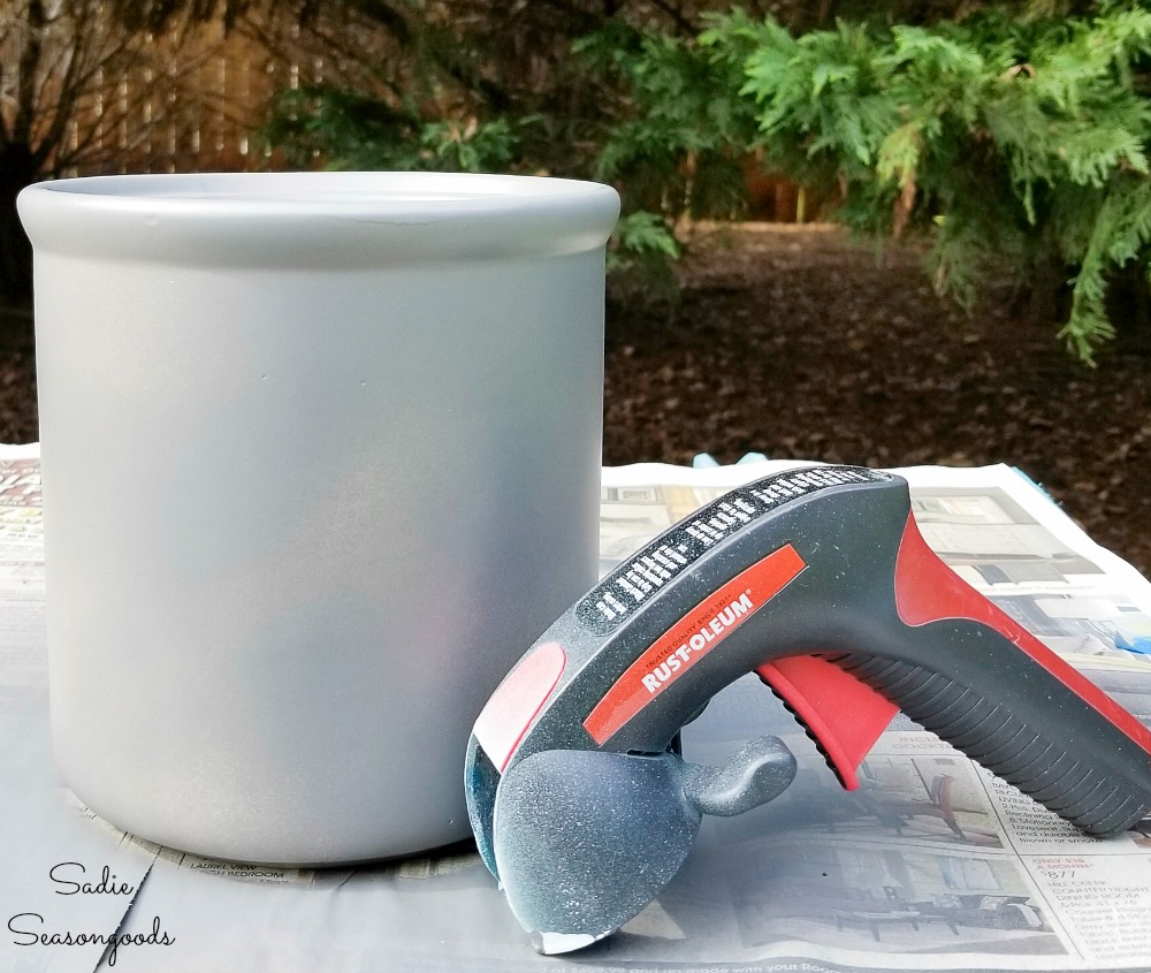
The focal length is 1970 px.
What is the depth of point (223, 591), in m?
0.529
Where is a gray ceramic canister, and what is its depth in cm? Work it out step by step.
Location: (307, 489)
Edges: (227, 858), (382, 173)
Size in pixels = √((382 − 227)² + (858 − 173)²) = 702 px
True size ≈ 19.0 cm
Depth = focal length × true size / size in pixels = 1970 × 19.0 / 702 = 53.3 cm
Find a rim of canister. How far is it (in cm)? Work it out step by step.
Location: (317, 218)
Edges: (22, 218), (616, 213)
Size in pixels = √((616 − 22)² + (218 − 213)²) = 594 px
True size ≈ 15.6 cm
Depth = focal length × true size / size in pixels = 1970 × 15.6 / 594 = 51.7 cm
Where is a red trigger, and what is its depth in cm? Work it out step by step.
Location: (831, 709)
Edges: (783, 659), (870, 749)
Size in pixels = √((870 − 783)² + (749 − 659)²) = 125 px
True size ≈ 3.5 cm
Depth = focal length × true size / size in pixels = 1970 × 3.5 / 125 = 55.2 cm
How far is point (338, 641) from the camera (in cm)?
53.4
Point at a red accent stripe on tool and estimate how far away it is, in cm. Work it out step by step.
Location: (692, 640)
Edges: (588, 730), (795, 550)
Size in pixels = √((795 − 588)² + (730 − 550)²) = 274 px
True size ≈ 7.2 cm
Depth = focal length × true size / size in pixels = 1970 × 7.2 / 274 = 51.8 cm
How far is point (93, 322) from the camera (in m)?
0.530
